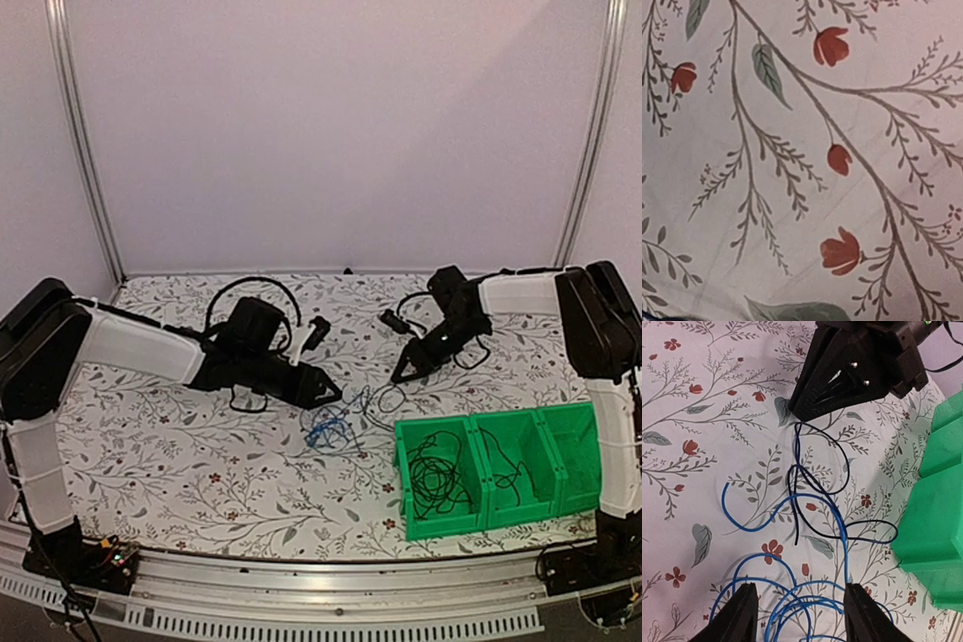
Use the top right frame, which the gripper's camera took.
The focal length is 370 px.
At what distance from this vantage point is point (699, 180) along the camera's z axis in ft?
0.374

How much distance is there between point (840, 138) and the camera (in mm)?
96

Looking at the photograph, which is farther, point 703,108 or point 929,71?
point 703,108

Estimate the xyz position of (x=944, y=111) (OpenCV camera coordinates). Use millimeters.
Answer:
(35, -12, 86)

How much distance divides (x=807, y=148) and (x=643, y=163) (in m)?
0.064

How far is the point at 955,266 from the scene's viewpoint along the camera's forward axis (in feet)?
0.270

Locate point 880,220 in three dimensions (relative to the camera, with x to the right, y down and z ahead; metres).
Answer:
(0.020, 0.015, 0.090)

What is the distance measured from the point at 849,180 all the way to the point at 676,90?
67mm

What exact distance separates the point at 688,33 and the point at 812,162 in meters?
0.065

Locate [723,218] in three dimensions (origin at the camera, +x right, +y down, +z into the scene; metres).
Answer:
(-0.024, 0.018, 0.109)

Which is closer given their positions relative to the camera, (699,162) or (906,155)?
(906,155)

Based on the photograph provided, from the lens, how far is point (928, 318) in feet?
0.274

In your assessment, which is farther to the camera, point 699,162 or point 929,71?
point 699,162

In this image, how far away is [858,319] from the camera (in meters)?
0.091

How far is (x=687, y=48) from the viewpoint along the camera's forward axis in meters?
0.119

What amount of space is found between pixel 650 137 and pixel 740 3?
2.23 inches

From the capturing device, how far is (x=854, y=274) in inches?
3.62

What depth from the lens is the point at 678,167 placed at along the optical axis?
0.386 ft

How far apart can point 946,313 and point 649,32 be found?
137 mm

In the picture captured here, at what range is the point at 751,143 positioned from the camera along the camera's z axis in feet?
0.350
